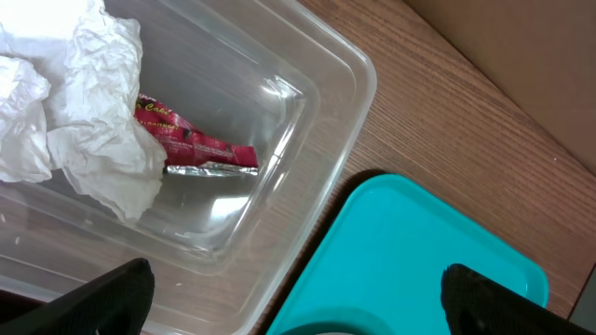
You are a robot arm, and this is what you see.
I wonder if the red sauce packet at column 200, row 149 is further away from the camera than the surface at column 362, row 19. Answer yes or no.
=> no
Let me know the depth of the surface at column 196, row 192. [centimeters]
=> 25.5 centimeters
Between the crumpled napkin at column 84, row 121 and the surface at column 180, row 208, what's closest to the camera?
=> the crumpled napkin at column 84, row 121
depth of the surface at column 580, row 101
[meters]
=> 0.277 meters
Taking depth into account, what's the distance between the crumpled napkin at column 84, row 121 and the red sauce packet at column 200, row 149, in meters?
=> 0.074 meters
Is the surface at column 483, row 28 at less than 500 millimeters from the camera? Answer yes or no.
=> yes
